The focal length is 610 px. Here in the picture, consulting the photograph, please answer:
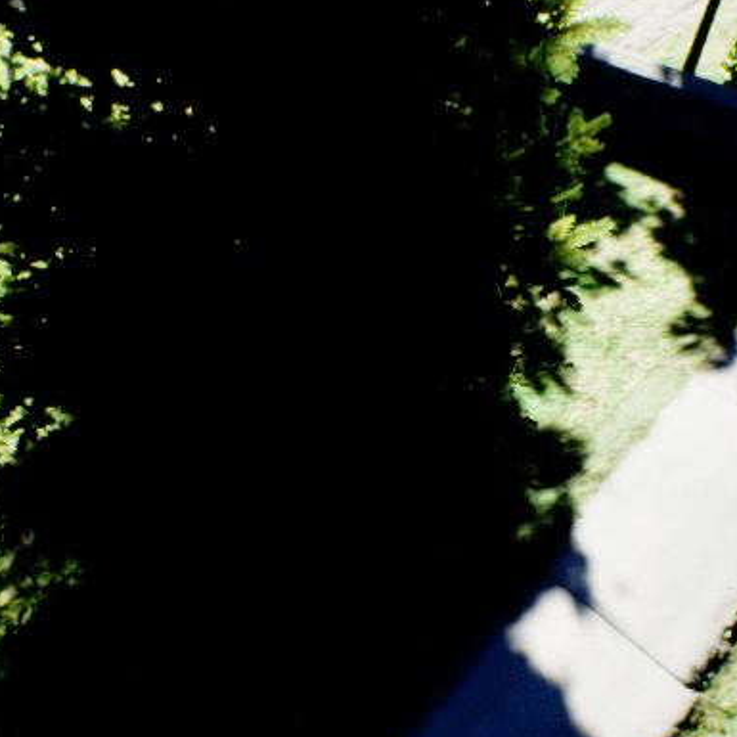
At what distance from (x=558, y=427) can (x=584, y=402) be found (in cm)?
36

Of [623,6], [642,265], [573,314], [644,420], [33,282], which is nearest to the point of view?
[33,282]

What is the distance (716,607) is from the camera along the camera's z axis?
3.97m

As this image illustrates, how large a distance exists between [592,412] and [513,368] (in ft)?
2.40

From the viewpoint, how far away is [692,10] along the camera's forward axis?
32.6 feet

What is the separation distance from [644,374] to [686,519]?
1.42 m

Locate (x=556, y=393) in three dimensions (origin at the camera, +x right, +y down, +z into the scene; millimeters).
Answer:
(1589, 227, 5224)

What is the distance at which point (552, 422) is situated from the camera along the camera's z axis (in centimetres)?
504

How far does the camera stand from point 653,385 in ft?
16.9

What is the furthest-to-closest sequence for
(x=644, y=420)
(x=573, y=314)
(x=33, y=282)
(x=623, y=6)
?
1. (x=623, y=6)
2. (x=573, y=314)
3. (x=644, y=420)
4. (x=33, y=282)

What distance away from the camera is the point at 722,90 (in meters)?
6.69

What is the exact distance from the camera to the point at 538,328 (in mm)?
5704

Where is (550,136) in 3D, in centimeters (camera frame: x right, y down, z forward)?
(128, -162, 441)

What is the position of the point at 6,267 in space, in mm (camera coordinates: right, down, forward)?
(-3774, -1039, 6356)

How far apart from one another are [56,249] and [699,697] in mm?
4921

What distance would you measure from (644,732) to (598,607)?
0.72 meters

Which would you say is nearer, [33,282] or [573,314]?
[33,282]

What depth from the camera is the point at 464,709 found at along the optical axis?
3.61 meters

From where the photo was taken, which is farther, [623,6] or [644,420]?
[623,6]

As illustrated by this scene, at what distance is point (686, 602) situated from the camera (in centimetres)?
399

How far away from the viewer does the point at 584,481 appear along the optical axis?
4.56 metres

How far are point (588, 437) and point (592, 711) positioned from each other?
2.03m

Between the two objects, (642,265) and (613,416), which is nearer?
(613,416)
